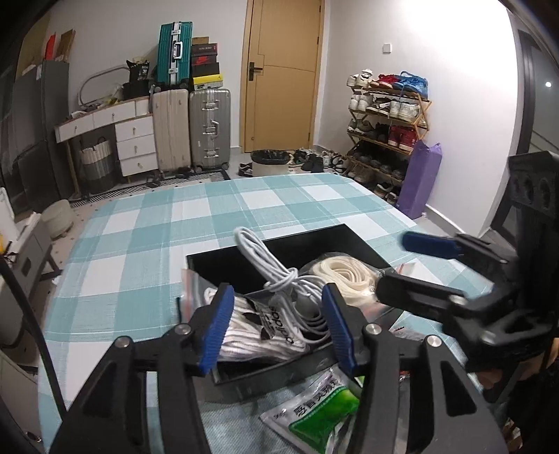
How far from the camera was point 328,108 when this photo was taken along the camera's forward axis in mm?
2153

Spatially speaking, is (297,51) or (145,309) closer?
(145,309)

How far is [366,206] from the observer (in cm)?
44.9

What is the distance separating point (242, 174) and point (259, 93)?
1.051 meters

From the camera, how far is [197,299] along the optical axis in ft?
0.458

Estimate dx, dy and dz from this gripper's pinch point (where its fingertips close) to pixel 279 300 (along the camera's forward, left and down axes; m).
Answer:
(0.049, -0.001, 0.024)

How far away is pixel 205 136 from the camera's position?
156.4 cm

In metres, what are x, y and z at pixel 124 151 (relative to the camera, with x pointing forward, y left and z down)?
(1.342, 1.273, -0.664)

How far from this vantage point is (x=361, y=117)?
160.6 cm

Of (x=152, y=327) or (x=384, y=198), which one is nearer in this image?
(x=152, y=327)

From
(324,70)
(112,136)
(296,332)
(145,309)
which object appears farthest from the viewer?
(324,70)

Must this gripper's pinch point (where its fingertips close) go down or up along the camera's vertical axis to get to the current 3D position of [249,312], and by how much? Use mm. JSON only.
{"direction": "down", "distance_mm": 28}

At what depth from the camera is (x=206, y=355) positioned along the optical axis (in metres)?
0.066

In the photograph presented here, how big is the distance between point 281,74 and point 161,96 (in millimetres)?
1326

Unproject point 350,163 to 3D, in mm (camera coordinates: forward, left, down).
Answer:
(1845, -669, -637)

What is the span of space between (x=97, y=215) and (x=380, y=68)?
2127mm

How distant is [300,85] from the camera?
2.030 metres

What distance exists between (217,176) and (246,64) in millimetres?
1271

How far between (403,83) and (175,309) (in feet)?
5.265

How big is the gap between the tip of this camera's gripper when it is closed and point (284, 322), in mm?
61

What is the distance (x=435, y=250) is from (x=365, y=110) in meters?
1.604

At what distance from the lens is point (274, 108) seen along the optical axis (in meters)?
2.104

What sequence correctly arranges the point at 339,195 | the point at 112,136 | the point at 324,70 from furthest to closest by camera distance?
the point at 324,70, the point at 112,136, the point at 339,195

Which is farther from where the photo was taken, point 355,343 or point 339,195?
point 339,195

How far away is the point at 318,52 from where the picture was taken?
1.803 metres

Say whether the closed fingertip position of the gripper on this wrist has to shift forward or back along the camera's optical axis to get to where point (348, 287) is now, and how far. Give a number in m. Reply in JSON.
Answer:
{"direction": "forward", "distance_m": 0.048}

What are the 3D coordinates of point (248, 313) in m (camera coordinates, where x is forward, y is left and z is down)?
(0.155, 0.023, 0.062)
